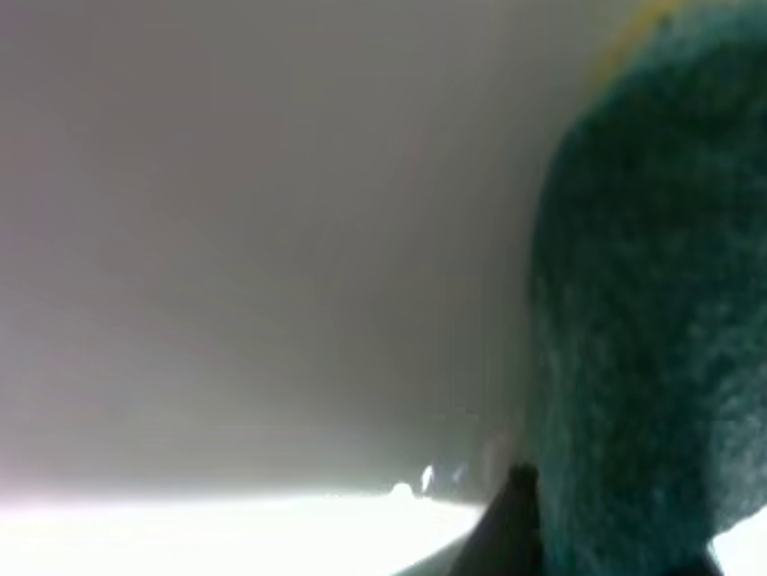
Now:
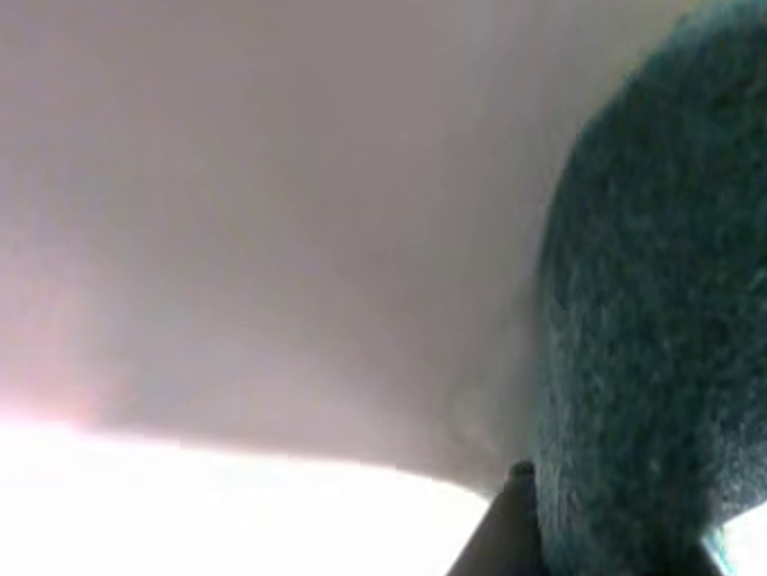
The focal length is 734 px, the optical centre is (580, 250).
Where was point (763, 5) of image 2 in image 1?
moved
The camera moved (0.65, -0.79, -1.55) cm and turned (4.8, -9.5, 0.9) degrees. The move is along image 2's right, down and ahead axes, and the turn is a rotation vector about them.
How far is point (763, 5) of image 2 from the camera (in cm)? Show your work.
In image 1: it moved, so can't triangulate
Depth ~ 7.8 cm
